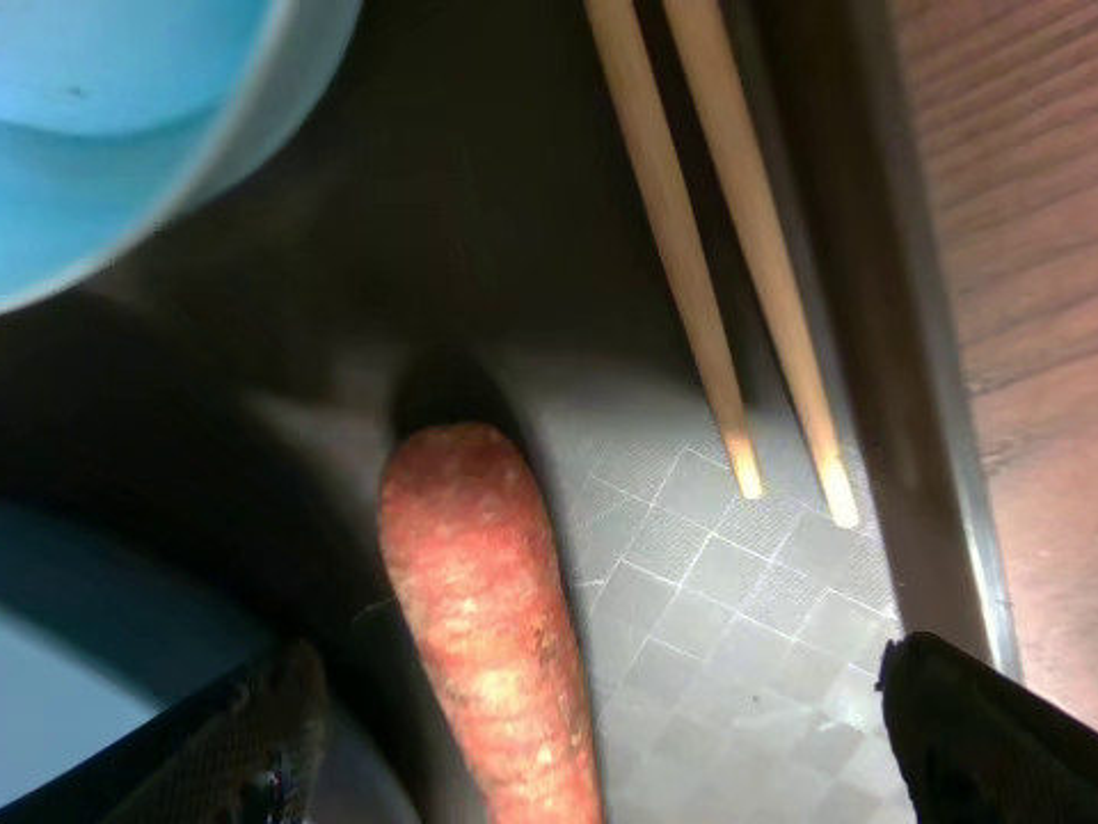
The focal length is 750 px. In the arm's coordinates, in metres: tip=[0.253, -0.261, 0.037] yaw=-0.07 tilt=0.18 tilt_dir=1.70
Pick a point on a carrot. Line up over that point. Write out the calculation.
Carrot: pixel (463, 513)
Where the gripper would land: (601, 531)
Gap right in the image ≈ -0.021 m
Gap up in the image ≈ 0.012 m
Image right, in the arm's axes = (cos(yaw), sin(yaw)) = (cos(-0.07), sin(-0.07)) = (0.998, -0.070)
Image up, in the arm's axes = (-sin(yaw), cos(yaw)) = (0.070, 0.998)
Move = gap right × image right + gap up × image up = -0.021 × (0.998, -0.070) + 0.012 × (0.070, 0.998) = (-0.020, 0.013) m
New position = tip + move = (0.253, -0.261) + (-0.020, 0.013) = (0.233, -0.248) m
Length of the move = √((-0.020)² + 0.013²) = 0.024 m
Lined up before the move (within 0.02 m)? 0.024 ≥ 0.02, so no
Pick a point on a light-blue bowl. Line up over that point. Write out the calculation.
Light-blue bowl: pixel (14, 186)
Where the gripper would land: (601, 531)
Gap right in the image ≈ -0.084 m
Gap up in the image ≈ 0.060 m
Image right, in the arm's axes = (cos(yaw), sin(yaw)) = (cos(-0.07), sin(-0.07)) = (0.998, -0.070)
Image up, in the arm's axes = (-sin(yaw), cos(yaw)) = (0.070, 0.998)
Move = gap right × image right + gap up × image up = -0.084 × (0.998, -0.070) + 0.060 × (0.070, 0.998) = (-0.080, 0.066) m
New position = tip + move = (0.253, -0.261) + (-0.080, 0.066) = (0.173, -0.195) m
Length of the move = √((-0.080)² + 0.066²) = 0.104 m
Lined up before the move (within 0.02 m)? 0.104 ≥ 0.02, so no
